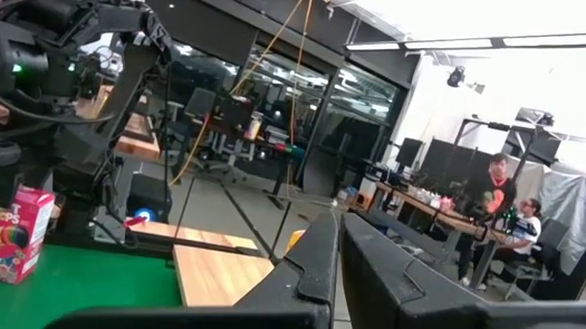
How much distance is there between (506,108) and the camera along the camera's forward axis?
4.28 metres

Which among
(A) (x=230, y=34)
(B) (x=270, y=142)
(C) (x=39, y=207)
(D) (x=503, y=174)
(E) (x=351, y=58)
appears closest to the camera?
(C) (x=39, y=207)

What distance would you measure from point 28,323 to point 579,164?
4651 millimetres

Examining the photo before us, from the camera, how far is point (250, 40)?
4.17 metres

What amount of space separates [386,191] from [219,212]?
1723 mm

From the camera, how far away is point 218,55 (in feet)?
13.22

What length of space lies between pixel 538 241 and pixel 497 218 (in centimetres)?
50.2

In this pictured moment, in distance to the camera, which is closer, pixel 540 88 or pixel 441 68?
pixel 540 88

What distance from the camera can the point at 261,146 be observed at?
442.6 centimetres

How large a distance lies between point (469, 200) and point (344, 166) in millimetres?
2096

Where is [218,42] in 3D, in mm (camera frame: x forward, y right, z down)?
(4010, -809, -1323)

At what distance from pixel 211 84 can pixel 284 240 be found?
1901mm

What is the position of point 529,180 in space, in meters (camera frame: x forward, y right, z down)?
(3.318, 2.241, 0.147)

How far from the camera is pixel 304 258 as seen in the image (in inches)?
2.97

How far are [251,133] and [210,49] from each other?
101.5 cm

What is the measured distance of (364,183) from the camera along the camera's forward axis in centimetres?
514.1

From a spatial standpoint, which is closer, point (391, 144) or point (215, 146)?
point (215, 146)

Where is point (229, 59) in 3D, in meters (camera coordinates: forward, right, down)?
(4.095, -0.703, -1.166)

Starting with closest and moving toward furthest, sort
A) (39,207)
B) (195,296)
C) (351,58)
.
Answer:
(39,207) → (195,296) → (351,58)

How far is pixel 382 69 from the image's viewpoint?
5052 mm

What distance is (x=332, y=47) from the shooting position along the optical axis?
467.3 cm

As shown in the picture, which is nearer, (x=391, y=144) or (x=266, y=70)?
(x=266, y=70)

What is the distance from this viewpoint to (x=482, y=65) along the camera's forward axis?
460.2 centimetres
